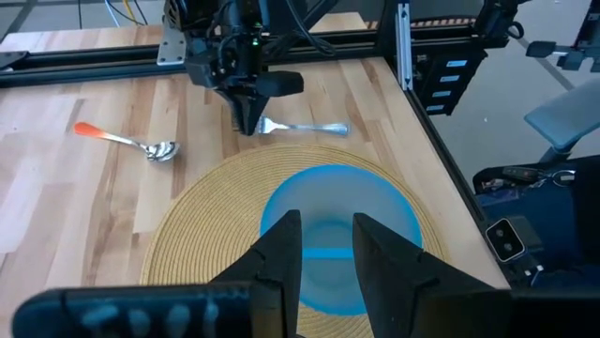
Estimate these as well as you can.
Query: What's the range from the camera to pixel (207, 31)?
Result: roughly 52.7cm
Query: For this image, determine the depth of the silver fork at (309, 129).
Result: roughly 49.9cm
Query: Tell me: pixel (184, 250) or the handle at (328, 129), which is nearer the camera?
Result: pixel (184, 250)
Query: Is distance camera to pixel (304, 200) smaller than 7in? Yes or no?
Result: no
